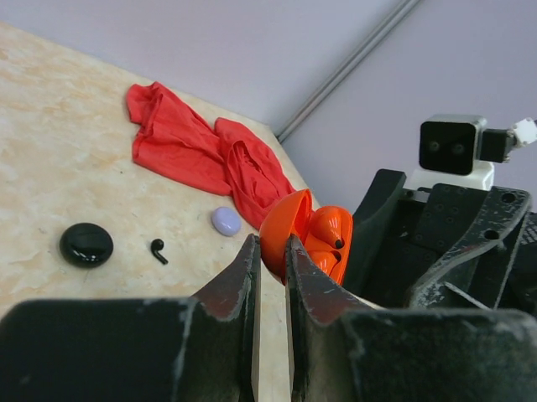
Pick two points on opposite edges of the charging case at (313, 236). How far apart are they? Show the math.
Real span ≈ 4.2 cm
Endpoints: (260, 236), (351, 237)
Span in pixels = sqrt((351 - 260)^2 + (237 - 236)^2) = 91 px
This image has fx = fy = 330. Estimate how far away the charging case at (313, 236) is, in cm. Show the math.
Distance from the camera = focal length * real span / span in pixels = 330 * 4.2 / 91 = 15.2 cm
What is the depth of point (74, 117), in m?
0.443
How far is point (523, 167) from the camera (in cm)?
63.7
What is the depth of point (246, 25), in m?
0.654
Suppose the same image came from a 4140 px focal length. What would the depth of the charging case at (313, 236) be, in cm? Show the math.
Distance from the camera = focal length * real span / span in pixels = 4140 * 4.2 / 91 = 191.1 cm
